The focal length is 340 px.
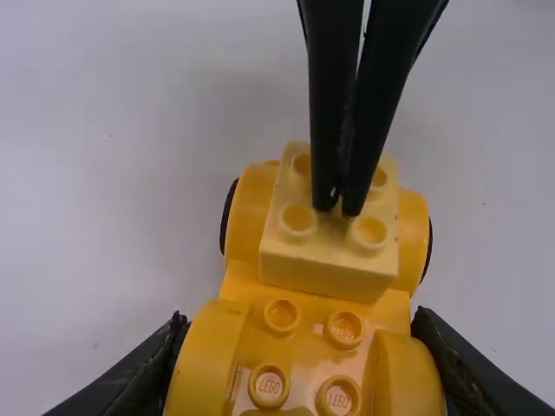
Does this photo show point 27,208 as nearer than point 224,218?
No

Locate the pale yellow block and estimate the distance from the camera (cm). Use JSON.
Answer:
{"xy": [329, 269], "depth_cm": 8.2}

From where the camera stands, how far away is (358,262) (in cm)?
8.0

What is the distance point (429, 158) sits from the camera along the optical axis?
15.4 centimetres

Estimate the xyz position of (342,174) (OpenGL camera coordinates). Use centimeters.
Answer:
(1.2, 0.8, -7.1)

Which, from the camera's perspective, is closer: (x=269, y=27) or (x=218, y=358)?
(x=218, y=358)

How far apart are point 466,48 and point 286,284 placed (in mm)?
210

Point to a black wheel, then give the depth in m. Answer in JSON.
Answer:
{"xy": [225, 227], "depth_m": 0.102}

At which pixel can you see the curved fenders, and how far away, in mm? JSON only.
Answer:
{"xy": [209, 351], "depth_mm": 69}

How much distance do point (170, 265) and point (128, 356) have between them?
48 millimetres

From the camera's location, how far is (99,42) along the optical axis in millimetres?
191

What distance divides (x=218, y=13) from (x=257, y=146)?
126 millimetres

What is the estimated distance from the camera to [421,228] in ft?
0.305

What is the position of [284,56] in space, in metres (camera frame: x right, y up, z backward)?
(0.000, 0.089, -0.195)

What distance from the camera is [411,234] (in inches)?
3.62

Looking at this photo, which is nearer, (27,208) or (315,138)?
(315,138)

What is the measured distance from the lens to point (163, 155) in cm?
14.4

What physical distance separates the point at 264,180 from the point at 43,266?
0.262ft

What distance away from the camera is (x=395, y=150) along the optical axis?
0.510 feet

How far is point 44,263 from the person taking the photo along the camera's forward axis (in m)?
0.112
